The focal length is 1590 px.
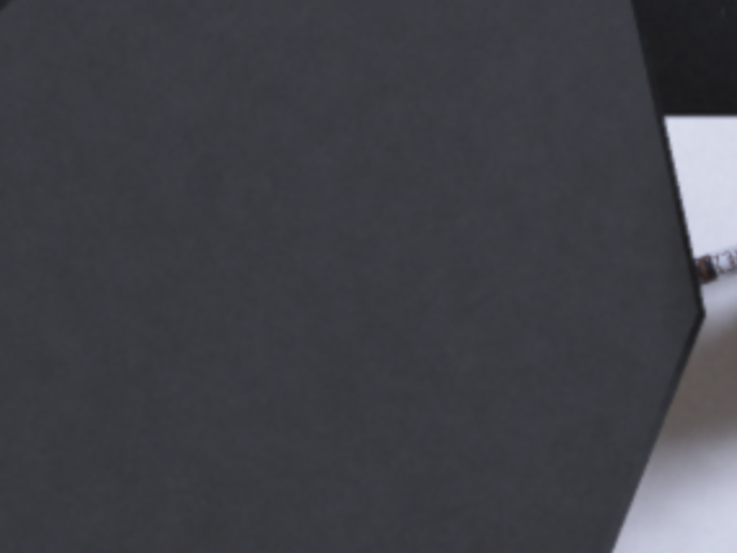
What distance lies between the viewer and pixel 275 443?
0.389m

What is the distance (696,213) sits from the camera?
2.774ft

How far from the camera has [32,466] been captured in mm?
316

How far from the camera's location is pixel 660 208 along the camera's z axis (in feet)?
2.010

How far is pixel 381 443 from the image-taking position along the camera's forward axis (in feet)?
1.428

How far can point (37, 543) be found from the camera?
320 mm

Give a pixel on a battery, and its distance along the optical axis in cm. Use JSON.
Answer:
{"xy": [733, 259], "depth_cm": 79.4}
